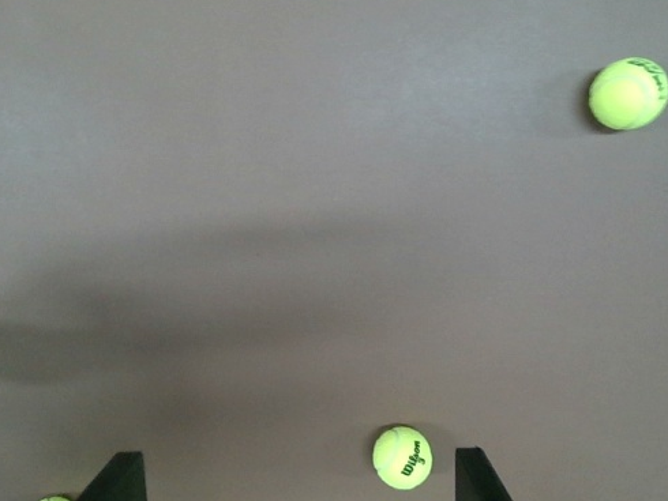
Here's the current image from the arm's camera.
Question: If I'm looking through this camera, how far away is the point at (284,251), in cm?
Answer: It's 60 centimeters away.

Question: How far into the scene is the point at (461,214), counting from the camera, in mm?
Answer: 579 millimeters from the camera.

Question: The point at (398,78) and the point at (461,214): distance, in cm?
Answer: Just about 16 centimeters.

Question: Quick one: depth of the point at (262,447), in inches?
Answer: Roughly 26 inches.

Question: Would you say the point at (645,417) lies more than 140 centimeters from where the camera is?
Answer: no

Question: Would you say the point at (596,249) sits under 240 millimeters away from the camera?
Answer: no

